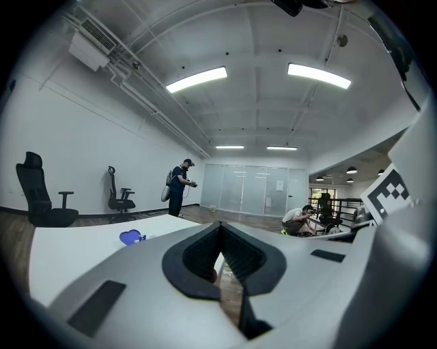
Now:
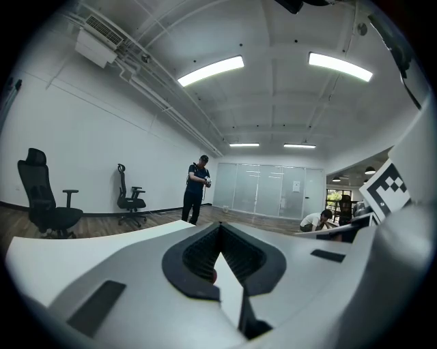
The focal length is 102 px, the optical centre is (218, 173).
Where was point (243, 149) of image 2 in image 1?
[229, 151]
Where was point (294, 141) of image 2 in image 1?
[277, 143]
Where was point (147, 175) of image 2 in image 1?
[135, 177]
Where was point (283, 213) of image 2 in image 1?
[268, 211]
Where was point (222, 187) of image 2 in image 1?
[210, 187]
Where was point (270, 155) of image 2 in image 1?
[254, 156]
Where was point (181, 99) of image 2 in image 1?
[169, 103]
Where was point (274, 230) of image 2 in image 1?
[258, 226]
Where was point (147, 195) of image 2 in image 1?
[136, 196]
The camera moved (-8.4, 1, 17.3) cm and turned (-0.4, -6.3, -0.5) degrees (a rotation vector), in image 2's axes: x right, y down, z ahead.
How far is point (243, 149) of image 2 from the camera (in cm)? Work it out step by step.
Match in image 1: (229, 151)
Lens distortion: small
Without the rotation = (229, 151) rotated by (0.4, 6.3, 0.5) degrees = (241, 150)
Parallax in x = 241 - 243 = -2 px, too small to triangulate
Depth: about 498.8 cm
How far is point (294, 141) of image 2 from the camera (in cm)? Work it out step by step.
Match in image 1: (277, 143)
Lens distortion: too large to triangulate
Depth: about 393.0 cm
